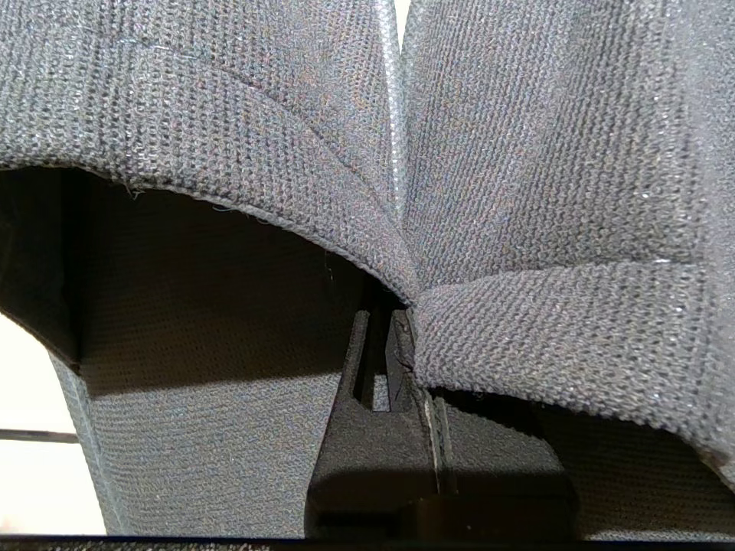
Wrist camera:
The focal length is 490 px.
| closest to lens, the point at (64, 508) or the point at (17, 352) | the point at (64, 508) |
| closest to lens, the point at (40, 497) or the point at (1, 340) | the point at (40, 497) |
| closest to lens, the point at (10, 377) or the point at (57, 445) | the point at (57, 445) |
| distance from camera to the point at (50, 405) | 65.7 centimeters |
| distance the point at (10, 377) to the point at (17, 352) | 3.5 centimeters |
